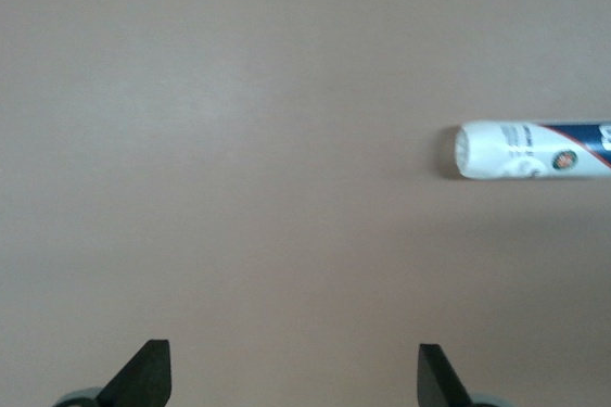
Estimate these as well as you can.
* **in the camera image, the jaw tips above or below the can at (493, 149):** below
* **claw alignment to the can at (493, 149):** right: 0.222 m, up: 0.104 m
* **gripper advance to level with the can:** 0.366 m
